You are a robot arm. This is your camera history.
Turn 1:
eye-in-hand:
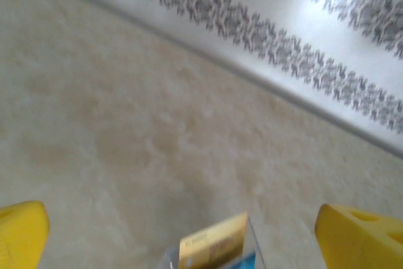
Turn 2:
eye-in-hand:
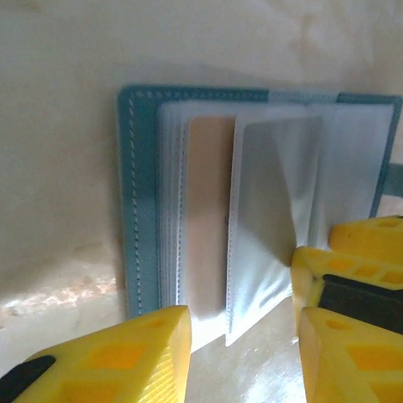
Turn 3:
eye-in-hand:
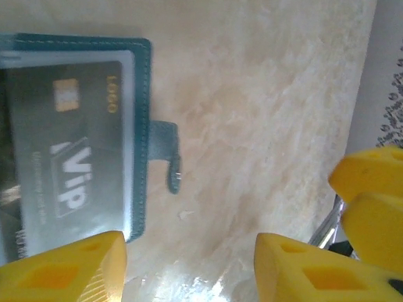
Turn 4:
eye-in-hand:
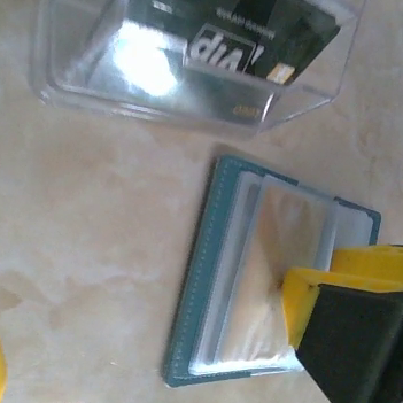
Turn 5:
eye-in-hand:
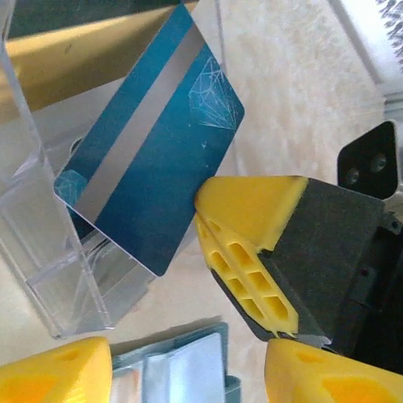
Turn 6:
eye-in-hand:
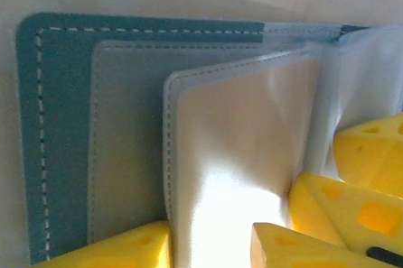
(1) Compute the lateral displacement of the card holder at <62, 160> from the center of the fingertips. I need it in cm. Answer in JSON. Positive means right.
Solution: {"right_cm": -3.2}
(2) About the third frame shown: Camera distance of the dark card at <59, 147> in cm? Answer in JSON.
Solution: {"result_cm": 11.1}
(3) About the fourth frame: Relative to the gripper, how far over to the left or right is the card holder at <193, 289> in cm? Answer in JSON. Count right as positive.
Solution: {"right_cm": -0.5}
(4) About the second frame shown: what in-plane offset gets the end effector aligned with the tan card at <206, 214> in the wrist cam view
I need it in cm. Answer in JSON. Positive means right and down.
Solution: {"right_cm": -1.4, "down_cm": -1.2}
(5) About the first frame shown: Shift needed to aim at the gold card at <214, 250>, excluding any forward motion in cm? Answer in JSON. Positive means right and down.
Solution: {"right_cm": 3.3, "down_cm": 15.7}
